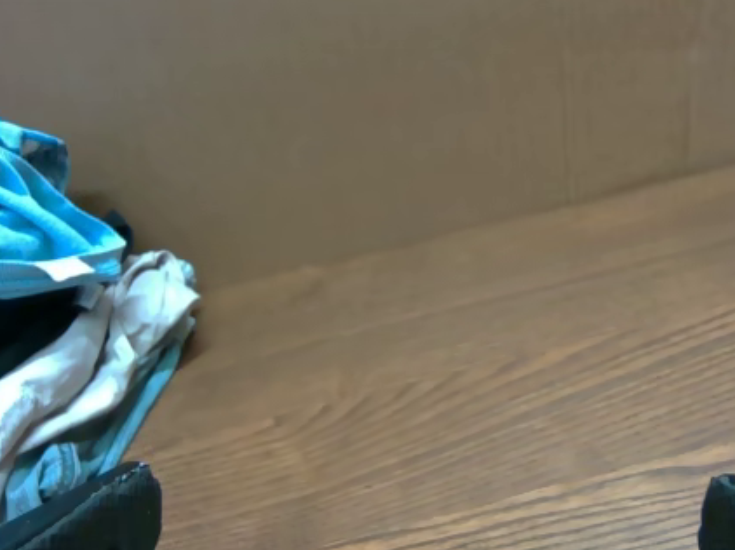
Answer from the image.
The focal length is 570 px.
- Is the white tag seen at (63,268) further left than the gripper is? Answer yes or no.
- yes
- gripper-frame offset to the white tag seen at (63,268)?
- left by 23.9cm; down by 7.1cm; forward by 26.0cm
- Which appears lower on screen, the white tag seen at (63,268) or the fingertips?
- the fingertips
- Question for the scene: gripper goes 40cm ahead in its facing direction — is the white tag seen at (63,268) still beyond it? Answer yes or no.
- no
